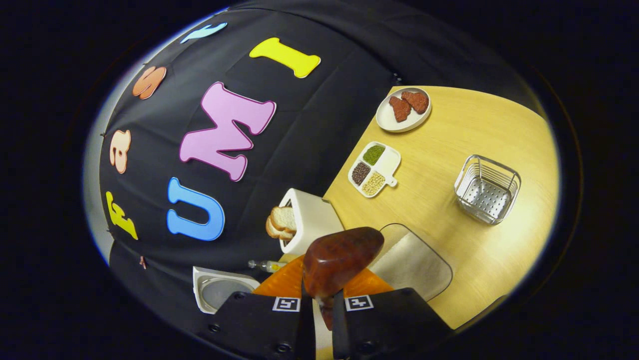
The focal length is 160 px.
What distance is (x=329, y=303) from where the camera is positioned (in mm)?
79

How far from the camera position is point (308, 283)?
8.1 centimetres

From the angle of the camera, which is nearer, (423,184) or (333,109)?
(423,184)

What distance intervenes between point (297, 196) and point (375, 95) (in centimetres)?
65.6

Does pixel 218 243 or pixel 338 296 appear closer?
pixel 338 296

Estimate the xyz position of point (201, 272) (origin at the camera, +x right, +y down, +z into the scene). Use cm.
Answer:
(-32.8, 27.7, 28.1)

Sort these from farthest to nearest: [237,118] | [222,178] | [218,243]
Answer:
1. [218,243]
2. [222,178]
3. [237,118]

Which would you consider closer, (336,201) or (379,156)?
(379,156)

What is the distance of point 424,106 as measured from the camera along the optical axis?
0.323m

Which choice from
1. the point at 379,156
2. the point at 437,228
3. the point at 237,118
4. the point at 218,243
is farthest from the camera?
the point at 218,243

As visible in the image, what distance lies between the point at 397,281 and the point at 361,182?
1.063 feet

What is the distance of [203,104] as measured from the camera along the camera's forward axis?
1.358 feet

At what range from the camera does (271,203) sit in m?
0.669

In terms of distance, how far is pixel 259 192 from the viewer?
0.632 m

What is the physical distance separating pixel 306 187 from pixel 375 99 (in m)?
0.590

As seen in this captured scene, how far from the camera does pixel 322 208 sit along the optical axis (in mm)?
481

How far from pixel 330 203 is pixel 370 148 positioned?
0.252 meters

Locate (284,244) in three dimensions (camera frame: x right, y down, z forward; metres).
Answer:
(-0.097, 0.184, 0.397)

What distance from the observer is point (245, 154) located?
55.7cm

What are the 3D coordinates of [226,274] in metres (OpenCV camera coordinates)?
(-0.274, 0.299, 0.333)

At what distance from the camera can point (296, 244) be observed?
0.363 metres

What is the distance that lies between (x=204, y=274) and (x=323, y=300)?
43.6cm

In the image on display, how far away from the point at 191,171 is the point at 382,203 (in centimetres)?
69.9
